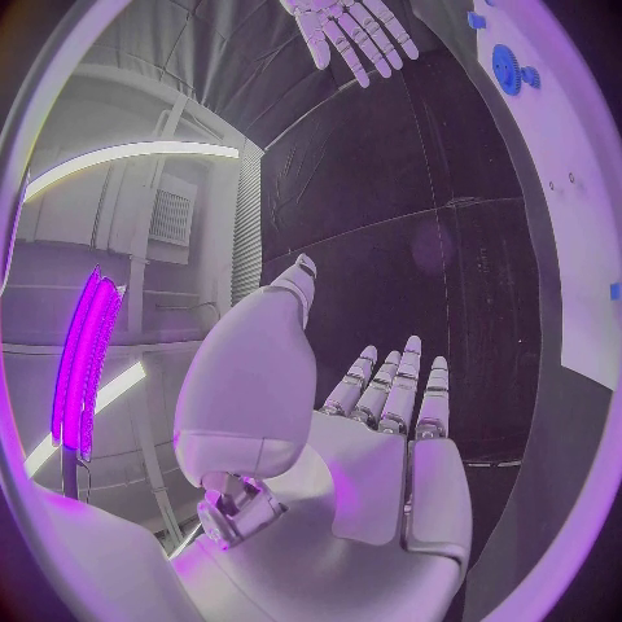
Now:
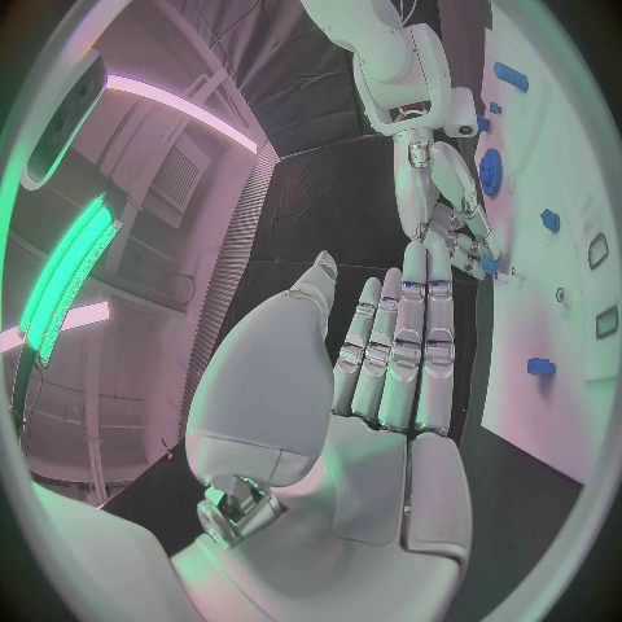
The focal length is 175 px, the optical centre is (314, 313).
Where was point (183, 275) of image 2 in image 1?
[204, 304]
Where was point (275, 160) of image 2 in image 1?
[259, 154]
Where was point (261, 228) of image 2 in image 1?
[265, 227]
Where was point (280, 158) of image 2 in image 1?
[264, 150]
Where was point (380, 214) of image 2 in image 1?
[384, 159]
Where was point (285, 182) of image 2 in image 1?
[276, 170]
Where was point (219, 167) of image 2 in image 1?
[208, 188]
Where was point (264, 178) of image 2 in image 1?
[254, 176]
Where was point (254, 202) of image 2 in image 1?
[251, 205]
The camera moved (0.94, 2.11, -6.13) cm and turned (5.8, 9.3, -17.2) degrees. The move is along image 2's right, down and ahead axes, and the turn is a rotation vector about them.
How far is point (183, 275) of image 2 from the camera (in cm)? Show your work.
Same point in image 1: (204, 304)
Lens distortion: too large to triangulate
Estimated depth ~ 166.2 cm
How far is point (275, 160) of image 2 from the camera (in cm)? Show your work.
Same point in image 1: (259, 154)
Lens distortion: too large to triangulate
Estimated depth ~ 136.9 cm
